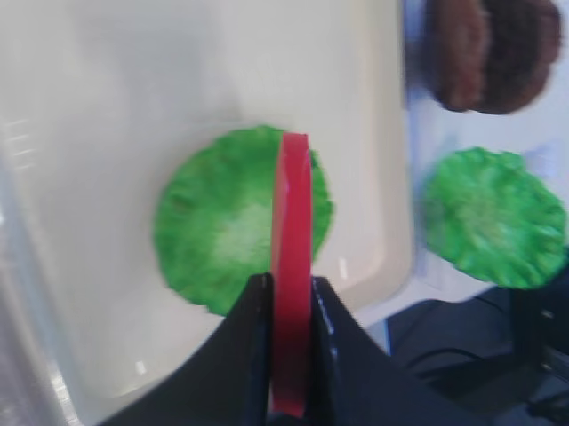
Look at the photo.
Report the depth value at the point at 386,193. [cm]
Maybe 35.8 cm.
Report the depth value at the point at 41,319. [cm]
Maybe 25.6 cm.
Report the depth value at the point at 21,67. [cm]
Maybe 22.9 cm.
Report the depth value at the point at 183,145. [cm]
Maybe 27.1 cm.
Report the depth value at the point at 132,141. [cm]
Maybe 25.7 cm.
